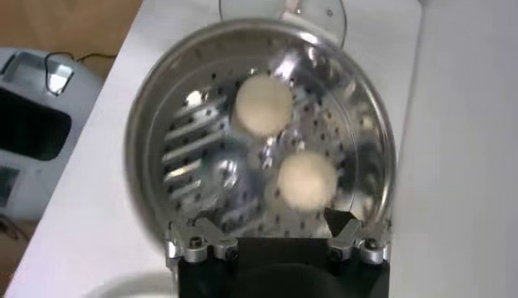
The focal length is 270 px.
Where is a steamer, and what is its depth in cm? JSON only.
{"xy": [259, 129], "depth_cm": 33.4}
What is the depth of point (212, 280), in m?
0.130
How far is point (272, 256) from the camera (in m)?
0.150
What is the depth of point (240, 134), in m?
0.350
